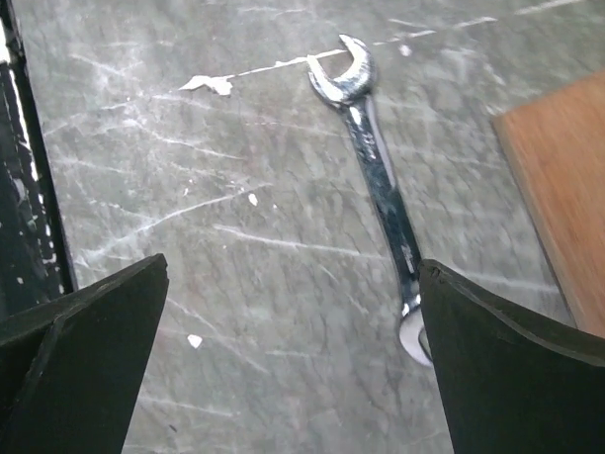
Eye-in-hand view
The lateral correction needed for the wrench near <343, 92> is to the right.
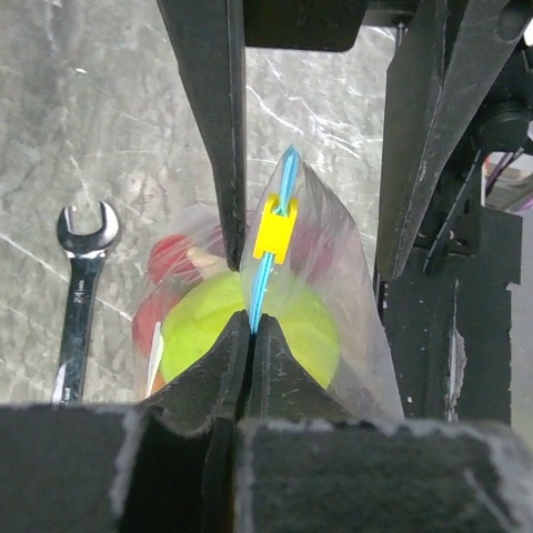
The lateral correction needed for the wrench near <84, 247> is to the left.
